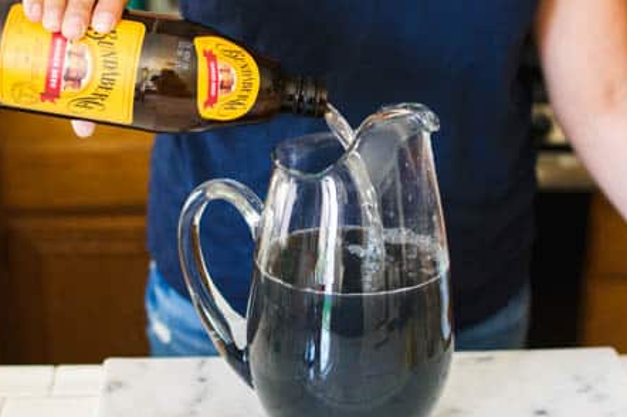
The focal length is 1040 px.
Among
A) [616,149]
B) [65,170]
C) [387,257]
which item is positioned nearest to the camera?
[387,257]

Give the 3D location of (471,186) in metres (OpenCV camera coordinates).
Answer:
(0.15, -0.02, 1.00)

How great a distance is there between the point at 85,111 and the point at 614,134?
51 cm

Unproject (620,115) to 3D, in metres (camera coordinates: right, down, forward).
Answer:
(0.28, -0.08, 0.95)

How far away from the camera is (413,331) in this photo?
582 mm

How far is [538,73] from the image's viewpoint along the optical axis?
1.68 m

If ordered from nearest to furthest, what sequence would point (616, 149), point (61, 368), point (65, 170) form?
point (61, 368) < point (616, 149) < point (65, 170)

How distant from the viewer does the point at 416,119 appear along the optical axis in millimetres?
608

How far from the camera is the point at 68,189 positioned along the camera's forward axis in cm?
185

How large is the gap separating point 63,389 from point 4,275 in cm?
122

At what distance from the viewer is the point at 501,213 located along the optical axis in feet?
3.37

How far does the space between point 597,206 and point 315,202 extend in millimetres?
1349

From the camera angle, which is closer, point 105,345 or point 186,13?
point 186,13

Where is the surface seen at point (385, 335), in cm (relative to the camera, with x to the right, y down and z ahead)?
(4, 7, 57)

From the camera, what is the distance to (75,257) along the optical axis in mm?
1902

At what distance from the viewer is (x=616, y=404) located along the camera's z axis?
0.70 m

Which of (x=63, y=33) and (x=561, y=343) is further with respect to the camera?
(x=561, y=343)

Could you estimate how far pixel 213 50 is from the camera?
66cm

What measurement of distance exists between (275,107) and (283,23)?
24 cm

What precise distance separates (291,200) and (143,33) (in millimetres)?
153

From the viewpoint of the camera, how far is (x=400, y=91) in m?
0.95

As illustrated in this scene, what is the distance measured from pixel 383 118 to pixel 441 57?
1.16 feet

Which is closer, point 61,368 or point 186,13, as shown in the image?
point 61,368
